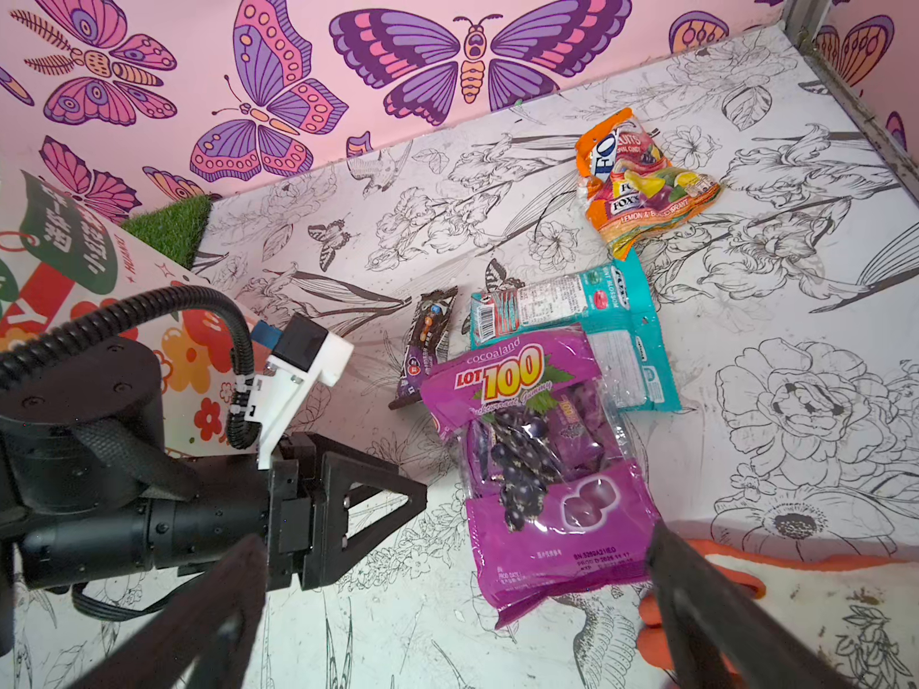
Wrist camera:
If something is placed just right of the orange packet at column 643, row 185 in the picture, is it on the side of the orange packet at column 643, row 185 that faces the brown bar wrapper at column 428, row 347?
(1) no (2) yes
(1)
If you pan a magnifier upward starting at the photo's bottom edge, which of the teal packet at column 625, row 334 or the orange packet at column 643, row 185 does it pass over first?
(1) the orange packet (2) the teal packet
(2)
Reading the image from left to right, which do you come to first, the orange glove at column 809, row 573 or the brown bar wrapper at column 428, row 347?
(1) the orange glove (2) the brown bar wrapper
(2)
If you cut the photo in half but wanted to keep the teal packet at column 625, row 334, which half would you throw away, left or right?
(1) left (2) right
(1)
Of the statements the brown bar wrapper at column 428, row 347 is nearer or the orange glove at column 809, row 573 is nearer, regarding closeness to the lens, which one holds?
(1) the brown bar wrapper is nearer (2) the orange glove is nearer
(2)
A horizontal line sweeps down the photo from the top edge. Which of the brown bar wrapper at column 428, row 347 or the orange packet at column 643, row 185 does it touch first?
(1) the brown bar wrapper (2) the orange packet
(2)
